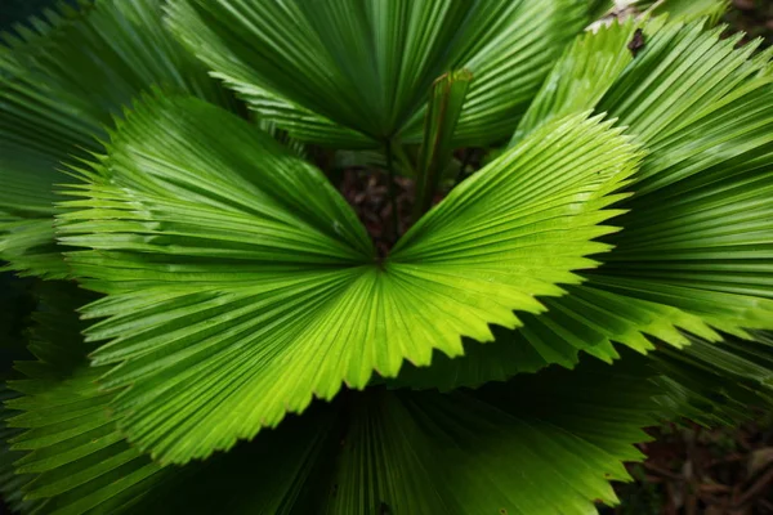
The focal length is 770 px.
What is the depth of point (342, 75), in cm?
94.5
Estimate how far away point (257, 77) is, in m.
0.953
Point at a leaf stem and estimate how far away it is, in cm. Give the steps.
Pixel: (392, 193)
Edge pixels: (388, 140), (396, 242)
Size in the image = sqrt((396 - 388)^2 + (242 - 140)^2) = 102 px
True size: about 14.0 cm
Distance = focal length * true size / size in the image = 770 * 14.0 / 102 = 105.7 cm
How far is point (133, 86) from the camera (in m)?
1.010
